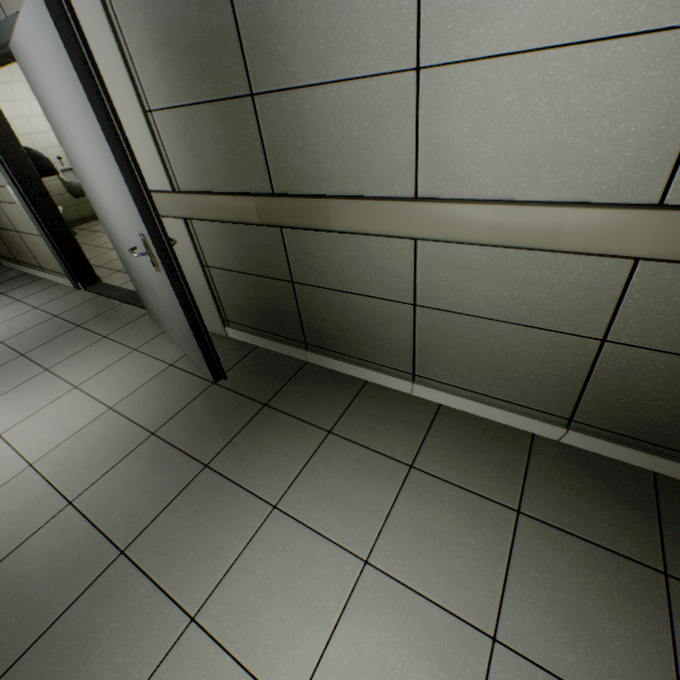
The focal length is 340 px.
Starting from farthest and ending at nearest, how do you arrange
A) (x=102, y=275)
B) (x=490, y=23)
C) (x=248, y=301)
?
(x=102, y=275), (x=248, y=301), (x=490, y=23)

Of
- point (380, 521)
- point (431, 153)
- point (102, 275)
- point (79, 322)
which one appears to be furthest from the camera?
point (102, 275)

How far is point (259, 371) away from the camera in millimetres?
2506

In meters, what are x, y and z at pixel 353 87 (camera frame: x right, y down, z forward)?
(0.05, -1.01, 1.36)

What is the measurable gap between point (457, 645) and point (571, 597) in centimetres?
46

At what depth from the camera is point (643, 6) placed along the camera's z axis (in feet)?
2.93

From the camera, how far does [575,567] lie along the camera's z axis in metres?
1.32

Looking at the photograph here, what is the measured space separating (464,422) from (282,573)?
3.91 feet

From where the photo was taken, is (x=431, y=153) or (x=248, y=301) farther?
(x=248, y=301)

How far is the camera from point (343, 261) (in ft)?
6.13

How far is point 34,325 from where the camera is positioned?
3.53 m

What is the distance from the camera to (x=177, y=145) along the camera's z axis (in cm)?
203

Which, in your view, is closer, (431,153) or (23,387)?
(431,153)

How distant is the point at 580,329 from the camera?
1424mm

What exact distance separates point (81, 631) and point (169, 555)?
0.36 m

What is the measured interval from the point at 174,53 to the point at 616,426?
2793mm

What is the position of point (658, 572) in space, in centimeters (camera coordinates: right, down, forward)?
(120, 87, 128)

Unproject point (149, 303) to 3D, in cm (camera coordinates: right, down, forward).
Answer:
(-164, -32, 293)

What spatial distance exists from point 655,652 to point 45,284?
20.3 ft

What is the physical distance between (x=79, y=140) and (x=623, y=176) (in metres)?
2.62

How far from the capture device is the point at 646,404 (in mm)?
1453

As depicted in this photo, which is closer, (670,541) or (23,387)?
(670,541)

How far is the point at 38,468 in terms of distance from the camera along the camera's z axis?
2012mm
